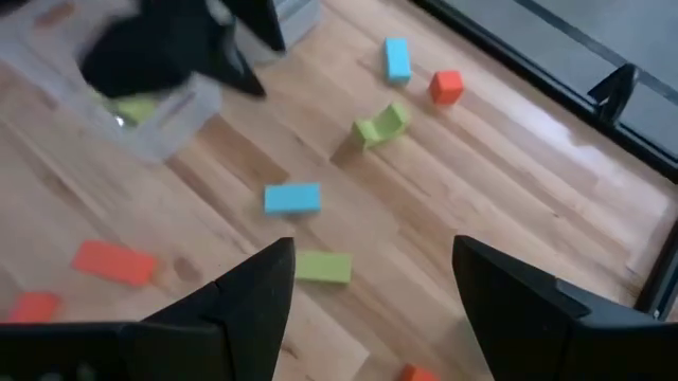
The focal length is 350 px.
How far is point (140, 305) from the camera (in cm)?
35.0
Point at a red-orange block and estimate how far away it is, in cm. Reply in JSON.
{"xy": [446, 88], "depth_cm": 43.0}
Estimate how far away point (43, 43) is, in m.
0.44
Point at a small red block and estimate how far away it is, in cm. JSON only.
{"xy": [123, 265], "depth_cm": 33.6}
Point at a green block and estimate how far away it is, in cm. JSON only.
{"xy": [321, 266], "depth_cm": 36.3}
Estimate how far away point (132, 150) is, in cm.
40.1
